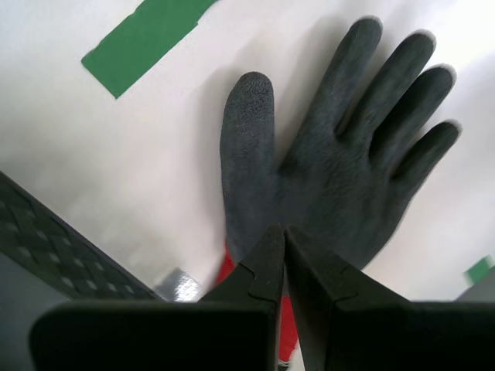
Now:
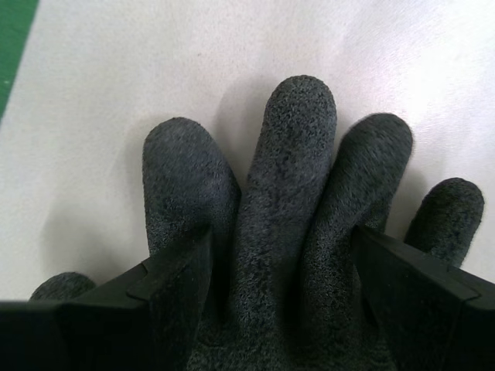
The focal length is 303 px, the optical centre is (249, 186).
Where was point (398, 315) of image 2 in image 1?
on the gripper
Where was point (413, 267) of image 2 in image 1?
on the gripper
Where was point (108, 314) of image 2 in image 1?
on the gripper
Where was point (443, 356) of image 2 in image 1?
on the gripper
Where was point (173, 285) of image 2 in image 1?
on the gripper
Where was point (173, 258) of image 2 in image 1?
on the gripper
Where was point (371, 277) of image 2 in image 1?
on the gripper
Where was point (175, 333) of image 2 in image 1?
on the gripper
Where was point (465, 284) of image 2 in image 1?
on the gripper
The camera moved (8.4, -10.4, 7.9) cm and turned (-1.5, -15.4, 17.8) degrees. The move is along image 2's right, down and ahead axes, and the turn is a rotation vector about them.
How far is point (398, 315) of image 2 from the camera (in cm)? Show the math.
In image 1: it moves with the camera, so can't triangulate
Depth ≈ 7.6 cm
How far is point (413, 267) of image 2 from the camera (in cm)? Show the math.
In image 1: it moves with the camera, so can't triangulate
Depth ≈ 7.1 cm
